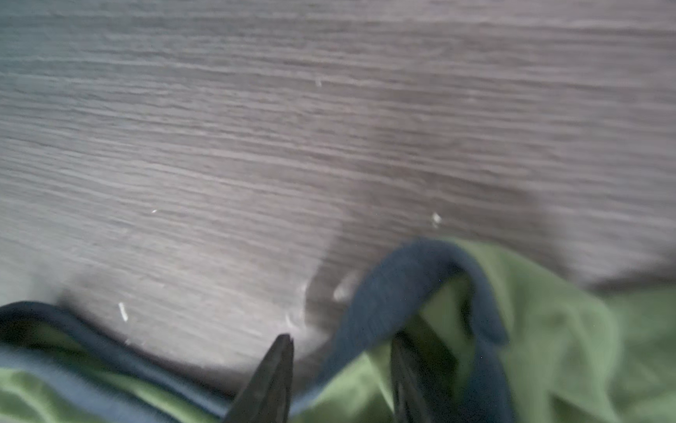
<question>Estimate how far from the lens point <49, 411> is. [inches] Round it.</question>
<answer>5 in</answer>
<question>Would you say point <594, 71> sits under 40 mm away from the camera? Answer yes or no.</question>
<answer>no</answer>
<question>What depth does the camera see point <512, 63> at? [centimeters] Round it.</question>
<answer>7 cm</answer>
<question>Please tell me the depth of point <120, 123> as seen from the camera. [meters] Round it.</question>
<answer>0.11 m</answer>
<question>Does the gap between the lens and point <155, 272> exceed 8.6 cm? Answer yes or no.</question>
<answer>yes</answer>
